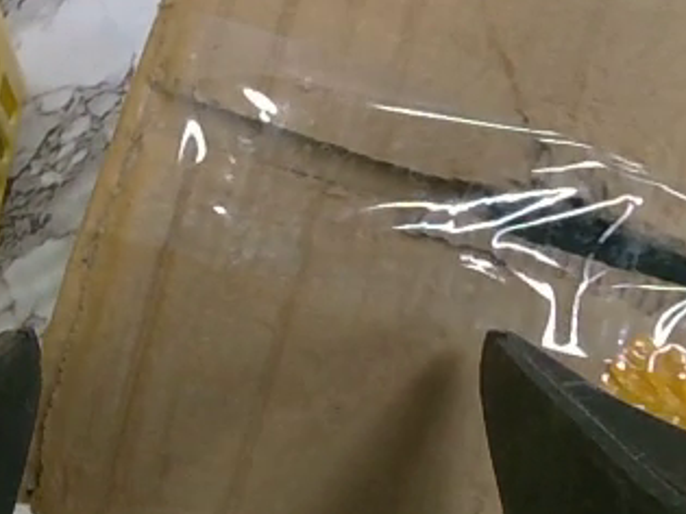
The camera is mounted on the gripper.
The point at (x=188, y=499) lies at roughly 15.3 cm from the camera.
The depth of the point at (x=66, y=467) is 15.0 cm.
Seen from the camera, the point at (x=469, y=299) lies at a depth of 16.5 cm.
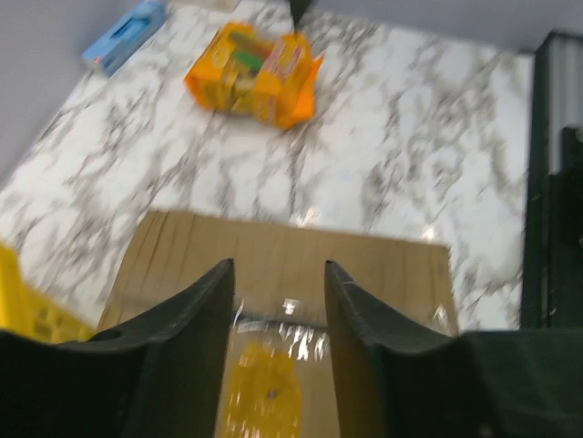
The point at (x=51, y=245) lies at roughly 46.1 cm from the camera.
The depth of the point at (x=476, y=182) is 50.4 cm.
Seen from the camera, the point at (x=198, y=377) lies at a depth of 9.5 cm.
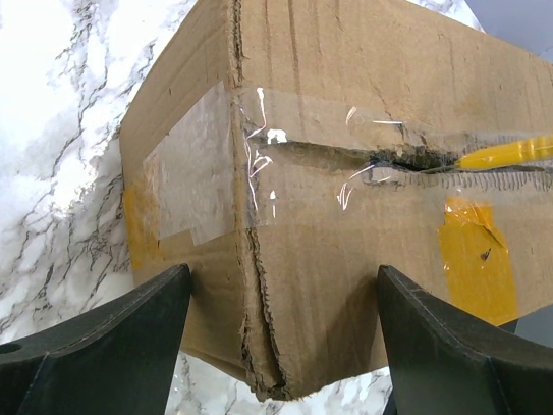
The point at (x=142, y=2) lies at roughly 30.9 cm from the camera.
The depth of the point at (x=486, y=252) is 18.4 cm.
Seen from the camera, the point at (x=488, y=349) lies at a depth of 6.9 cm.
